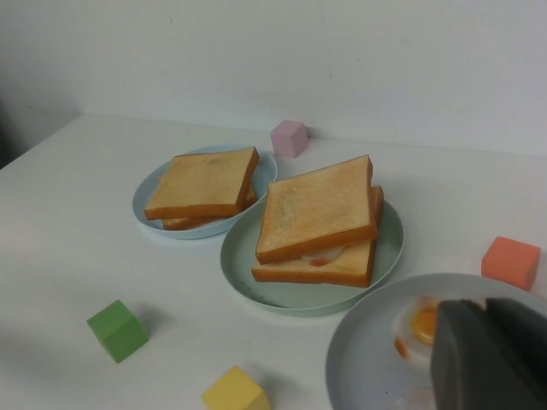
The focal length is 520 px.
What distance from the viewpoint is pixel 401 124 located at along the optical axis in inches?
24.88

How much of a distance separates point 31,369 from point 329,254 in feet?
0.998

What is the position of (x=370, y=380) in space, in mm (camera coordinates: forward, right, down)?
(398, 75, 135)

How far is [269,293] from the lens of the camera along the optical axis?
495 mm

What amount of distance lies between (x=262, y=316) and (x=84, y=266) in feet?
0.795

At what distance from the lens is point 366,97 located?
632mm

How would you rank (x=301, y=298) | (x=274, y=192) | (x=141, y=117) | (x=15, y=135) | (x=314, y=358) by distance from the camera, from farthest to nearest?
(x=15, y=135) → (x=141, y=117) → (x=274, y=192) → (x=301, y=298) → (x=314, y=358)

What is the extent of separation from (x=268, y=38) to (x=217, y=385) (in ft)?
1.422

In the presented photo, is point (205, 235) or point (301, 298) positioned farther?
point (205, 235)

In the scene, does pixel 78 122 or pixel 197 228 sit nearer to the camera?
pixel 197 228

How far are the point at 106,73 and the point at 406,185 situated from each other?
1.782 feet

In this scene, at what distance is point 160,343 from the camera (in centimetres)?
47.9

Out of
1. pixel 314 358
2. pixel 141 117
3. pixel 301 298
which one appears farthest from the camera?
pixel 141 117

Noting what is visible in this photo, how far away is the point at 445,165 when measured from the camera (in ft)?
1.950

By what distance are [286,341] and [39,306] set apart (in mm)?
289

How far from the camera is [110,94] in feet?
2.923

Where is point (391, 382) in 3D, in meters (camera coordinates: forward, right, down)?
(0.392, 0.090, 0.135)

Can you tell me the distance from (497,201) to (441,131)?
0.121m

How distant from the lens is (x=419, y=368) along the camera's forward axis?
15.50 inches

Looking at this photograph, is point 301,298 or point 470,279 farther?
point 301,298

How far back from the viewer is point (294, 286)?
1.624 ft

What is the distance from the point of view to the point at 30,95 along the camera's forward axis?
1026 mm

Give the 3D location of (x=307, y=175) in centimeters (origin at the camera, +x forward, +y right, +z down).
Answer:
(55.3, 3.6, -3.2)
